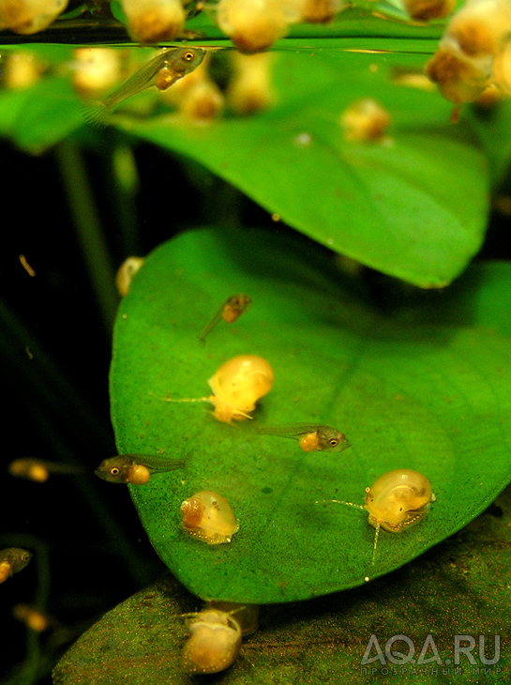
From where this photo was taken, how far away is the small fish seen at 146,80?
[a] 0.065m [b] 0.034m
a
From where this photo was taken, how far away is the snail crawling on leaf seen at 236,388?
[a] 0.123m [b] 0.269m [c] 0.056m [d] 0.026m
c
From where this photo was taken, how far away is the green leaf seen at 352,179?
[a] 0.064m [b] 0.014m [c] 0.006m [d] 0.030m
a
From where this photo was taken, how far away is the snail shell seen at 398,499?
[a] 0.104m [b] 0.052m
b
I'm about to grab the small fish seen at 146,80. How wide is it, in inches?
0.1in
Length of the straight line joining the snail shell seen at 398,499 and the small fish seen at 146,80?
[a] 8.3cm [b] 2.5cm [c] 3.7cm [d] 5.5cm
c
